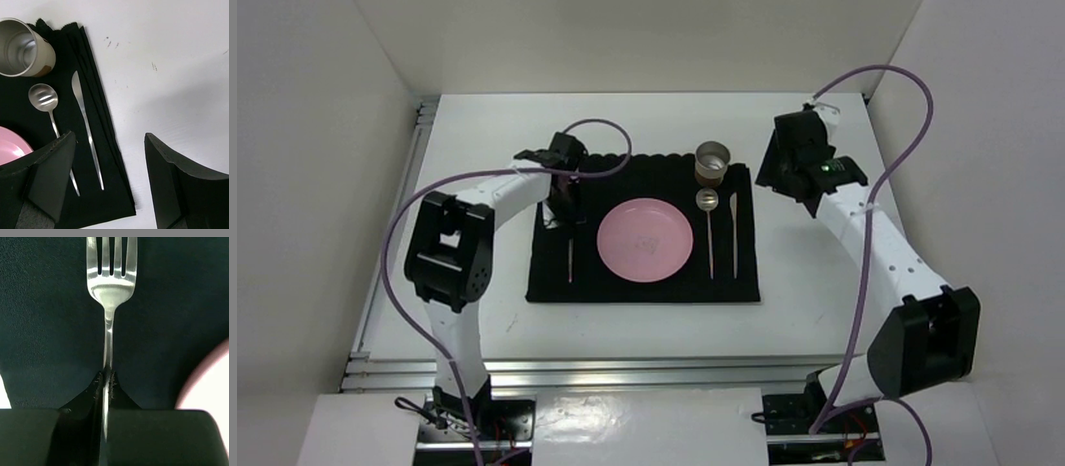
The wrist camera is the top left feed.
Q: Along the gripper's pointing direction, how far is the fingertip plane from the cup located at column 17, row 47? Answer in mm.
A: 202mm
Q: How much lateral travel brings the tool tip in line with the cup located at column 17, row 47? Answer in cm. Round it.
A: 16cm left
